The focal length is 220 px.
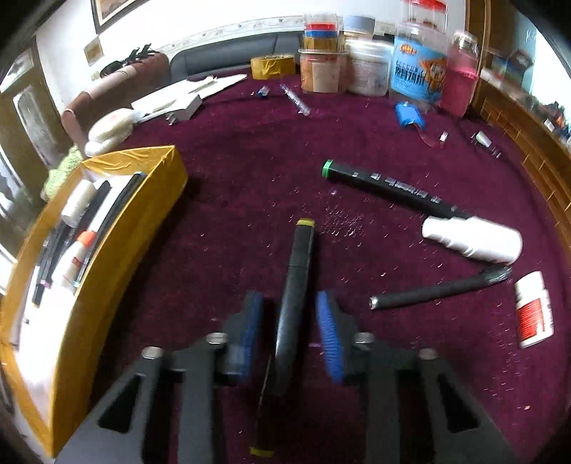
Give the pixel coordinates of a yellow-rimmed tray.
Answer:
(118, 228)

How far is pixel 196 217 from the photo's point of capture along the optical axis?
6.77 inches

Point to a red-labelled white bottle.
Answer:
(533, 314)

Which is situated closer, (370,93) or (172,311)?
(172,311)

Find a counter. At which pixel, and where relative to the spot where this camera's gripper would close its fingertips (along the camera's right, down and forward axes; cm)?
[249,171], offset (-3.7, -10.3, 7.0)

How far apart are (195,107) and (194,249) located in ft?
0.988

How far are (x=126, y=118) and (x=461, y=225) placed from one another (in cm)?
53.3

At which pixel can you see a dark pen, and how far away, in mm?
(439, 289), 116 mm

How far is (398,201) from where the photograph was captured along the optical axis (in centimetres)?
16.0

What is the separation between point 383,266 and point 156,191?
0.183 meters

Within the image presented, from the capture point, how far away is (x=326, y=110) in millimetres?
269

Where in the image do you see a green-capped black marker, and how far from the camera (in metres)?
[388,186], 0.159 metres

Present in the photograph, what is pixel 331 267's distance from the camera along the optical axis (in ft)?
0.458

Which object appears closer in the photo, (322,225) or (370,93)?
(322,225)

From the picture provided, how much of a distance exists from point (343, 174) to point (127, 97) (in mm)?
1587

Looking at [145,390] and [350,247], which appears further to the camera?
[350,247]

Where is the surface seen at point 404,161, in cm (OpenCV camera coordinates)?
(12.5, -8.4, 19.8)

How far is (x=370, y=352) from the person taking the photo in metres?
0.065

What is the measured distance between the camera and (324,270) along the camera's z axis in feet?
0.454

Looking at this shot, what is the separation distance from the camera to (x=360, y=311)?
121 millimetres

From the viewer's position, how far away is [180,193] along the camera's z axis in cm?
18.7

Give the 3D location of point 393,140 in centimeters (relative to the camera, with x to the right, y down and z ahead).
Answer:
(12.8, -12.2, 22.2)
